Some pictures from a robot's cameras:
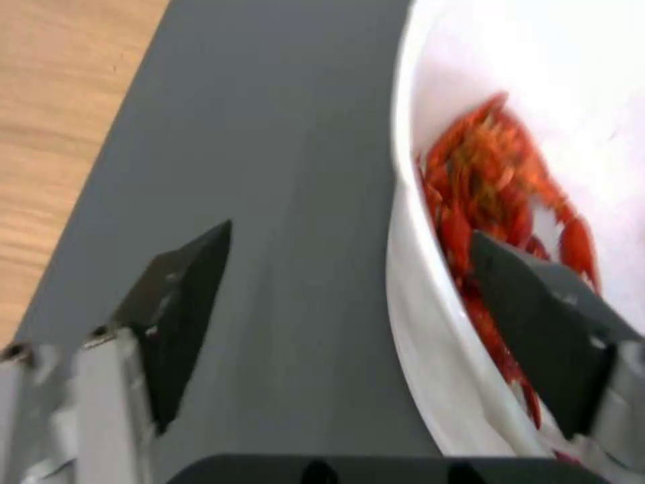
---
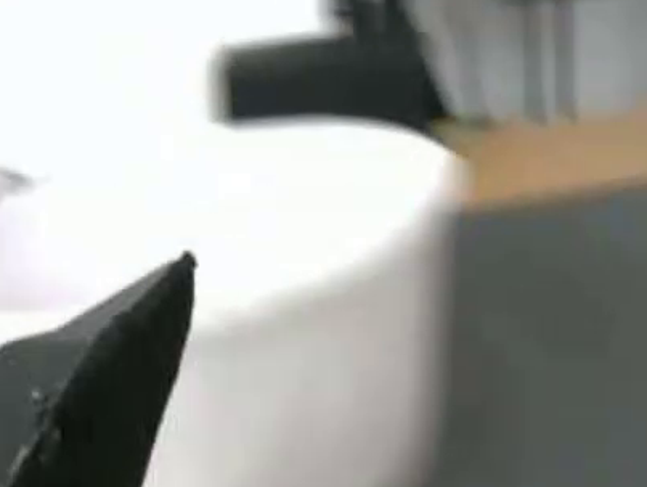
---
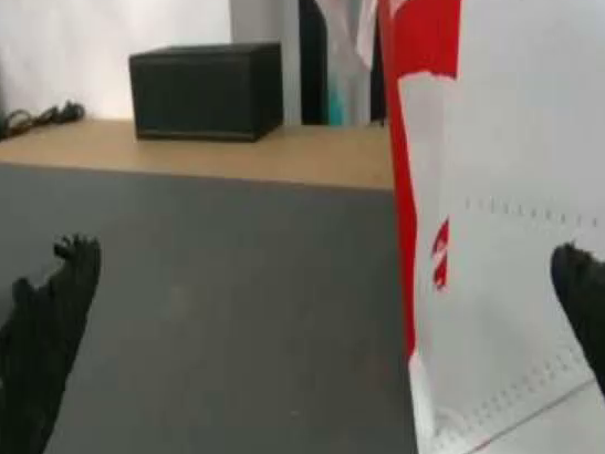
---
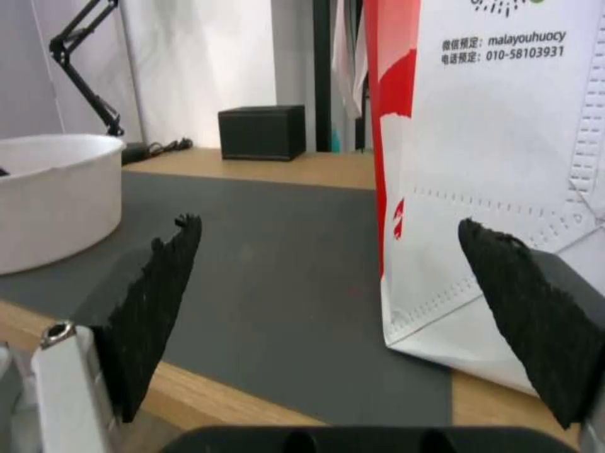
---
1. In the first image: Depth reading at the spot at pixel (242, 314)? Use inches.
Approximately 6.6 inches.
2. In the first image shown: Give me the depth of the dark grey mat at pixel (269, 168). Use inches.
Approximately 8.0 inches.
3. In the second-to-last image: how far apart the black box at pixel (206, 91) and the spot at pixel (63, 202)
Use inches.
Approximately 10.2 inches.
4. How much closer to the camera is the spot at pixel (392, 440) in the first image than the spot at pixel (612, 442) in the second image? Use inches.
7.3 inches.
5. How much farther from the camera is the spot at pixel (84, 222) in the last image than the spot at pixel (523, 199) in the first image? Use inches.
8.9 inches.
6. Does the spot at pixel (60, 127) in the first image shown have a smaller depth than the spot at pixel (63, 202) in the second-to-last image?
Yes.
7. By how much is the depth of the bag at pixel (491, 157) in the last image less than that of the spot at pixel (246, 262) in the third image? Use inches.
10.1 inches.
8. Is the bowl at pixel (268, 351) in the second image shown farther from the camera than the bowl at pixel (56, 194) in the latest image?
No.
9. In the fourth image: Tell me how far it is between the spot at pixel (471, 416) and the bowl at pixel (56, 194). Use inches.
Approximately 18.2 inches.
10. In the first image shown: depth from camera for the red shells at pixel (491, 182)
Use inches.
Approximately 6.9 inches.
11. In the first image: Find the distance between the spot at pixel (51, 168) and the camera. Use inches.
Approximately 7.1 inches.
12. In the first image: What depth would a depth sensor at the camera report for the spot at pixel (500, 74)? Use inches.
Approximately 7.4 inches.
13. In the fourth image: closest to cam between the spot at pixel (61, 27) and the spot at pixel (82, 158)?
The spot at pixel (82, 158).
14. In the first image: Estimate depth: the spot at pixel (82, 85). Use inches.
Approximately 8.1 inches.
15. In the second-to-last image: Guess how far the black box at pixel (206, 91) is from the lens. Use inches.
Approximately 30.5 inches.
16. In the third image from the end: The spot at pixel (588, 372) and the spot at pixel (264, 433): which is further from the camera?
The spot at pixel (588, 372).
